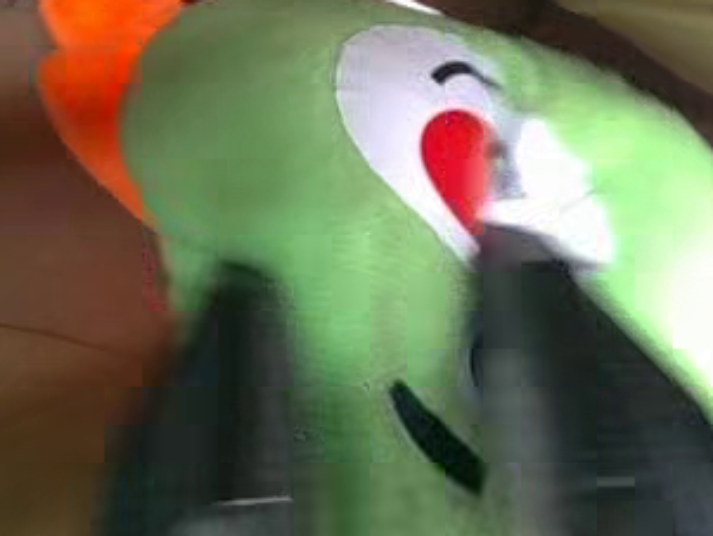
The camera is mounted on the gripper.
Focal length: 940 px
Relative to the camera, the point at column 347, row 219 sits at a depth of 10 cm.
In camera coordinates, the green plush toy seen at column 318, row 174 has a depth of 11 cm.
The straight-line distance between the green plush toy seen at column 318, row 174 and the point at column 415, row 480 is 3 cm.
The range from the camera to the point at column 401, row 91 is 11 cm.
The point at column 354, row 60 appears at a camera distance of 12 cm.
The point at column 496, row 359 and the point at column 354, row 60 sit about 4 cm from each other.
